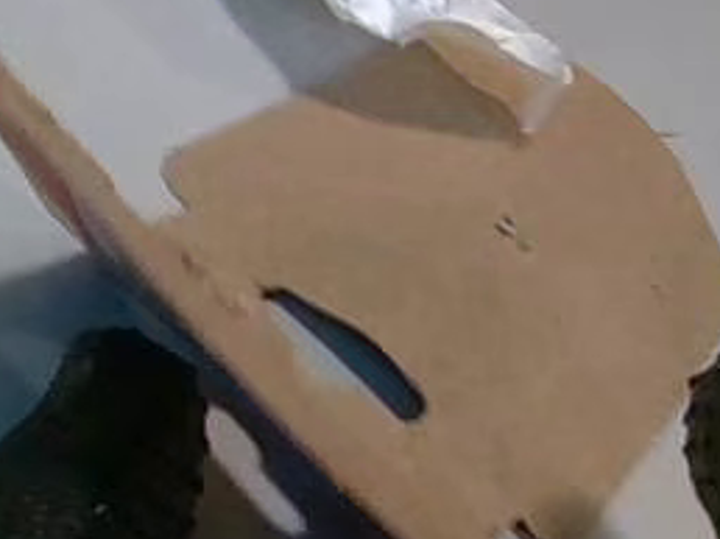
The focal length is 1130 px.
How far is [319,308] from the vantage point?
12.2cm

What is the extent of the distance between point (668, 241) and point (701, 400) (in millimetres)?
64

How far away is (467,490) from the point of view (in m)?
0.114

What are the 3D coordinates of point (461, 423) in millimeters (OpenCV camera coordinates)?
(11, 17, 120)

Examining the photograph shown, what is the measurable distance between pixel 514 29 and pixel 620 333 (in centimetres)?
4.5

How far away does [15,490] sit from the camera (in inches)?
2.90

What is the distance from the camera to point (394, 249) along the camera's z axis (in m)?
0.133

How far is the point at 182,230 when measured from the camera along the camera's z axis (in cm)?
12.0

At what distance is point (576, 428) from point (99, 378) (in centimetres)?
6.1

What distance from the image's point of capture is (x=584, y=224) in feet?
0.513

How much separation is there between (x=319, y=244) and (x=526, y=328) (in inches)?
1.09

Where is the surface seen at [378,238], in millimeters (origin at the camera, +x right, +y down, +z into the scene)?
(2, -3, 133)

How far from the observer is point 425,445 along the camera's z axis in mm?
115

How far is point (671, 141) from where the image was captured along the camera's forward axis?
0.631 ft

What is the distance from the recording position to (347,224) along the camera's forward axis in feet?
0.433

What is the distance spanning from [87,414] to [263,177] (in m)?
0.053

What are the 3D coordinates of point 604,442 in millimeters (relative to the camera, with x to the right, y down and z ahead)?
(28, 20, 131)
